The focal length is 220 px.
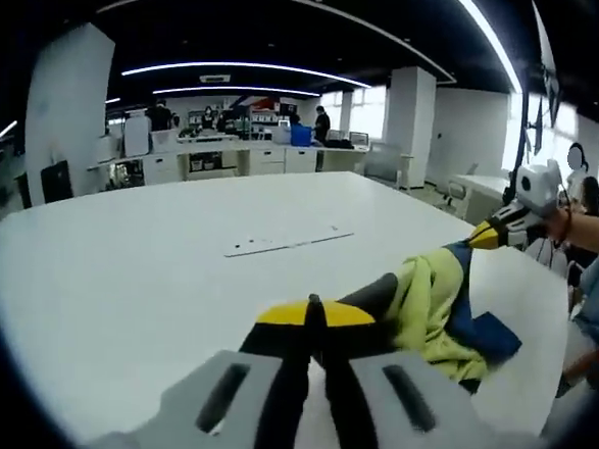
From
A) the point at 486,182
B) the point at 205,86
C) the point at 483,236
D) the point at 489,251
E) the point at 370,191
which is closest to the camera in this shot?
the point at 483,236

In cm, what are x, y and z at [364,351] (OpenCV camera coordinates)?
(2.2, 4.5, 6.4)

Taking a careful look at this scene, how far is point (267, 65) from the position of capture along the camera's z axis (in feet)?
12.859

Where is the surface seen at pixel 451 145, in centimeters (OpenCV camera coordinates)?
(348.0, -177.7, 379.4)

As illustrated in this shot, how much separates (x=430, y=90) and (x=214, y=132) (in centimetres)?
517.4

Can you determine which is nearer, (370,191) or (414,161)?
(370,191)

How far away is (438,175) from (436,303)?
17.484 feet

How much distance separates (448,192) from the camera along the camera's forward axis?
99.63 inches

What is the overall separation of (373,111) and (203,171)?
4.506m

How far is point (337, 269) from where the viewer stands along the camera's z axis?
14.49 inches

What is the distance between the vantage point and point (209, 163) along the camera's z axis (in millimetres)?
4194

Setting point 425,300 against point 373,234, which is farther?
point 373,234

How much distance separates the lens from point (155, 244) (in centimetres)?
39.0

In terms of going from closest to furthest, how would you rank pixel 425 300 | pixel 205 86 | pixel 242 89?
pixel 425 300 < pixel 205 86 < pixel 242 89

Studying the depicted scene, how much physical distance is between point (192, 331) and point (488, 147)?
5163mm

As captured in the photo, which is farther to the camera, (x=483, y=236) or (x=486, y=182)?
(x=486, y=182)

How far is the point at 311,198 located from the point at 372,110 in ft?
18.239

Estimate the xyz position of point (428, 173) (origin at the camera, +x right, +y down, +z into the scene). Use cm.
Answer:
(318.6, -122.4, 456.0)

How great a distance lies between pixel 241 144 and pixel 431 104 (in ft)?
13.042

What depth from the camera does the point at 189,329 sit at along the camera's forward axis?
0.749 feet

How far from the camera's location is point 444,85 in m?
3.468

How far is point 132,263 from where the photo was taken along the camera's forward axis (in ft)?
1.046

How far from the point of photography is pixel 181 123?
5216mm
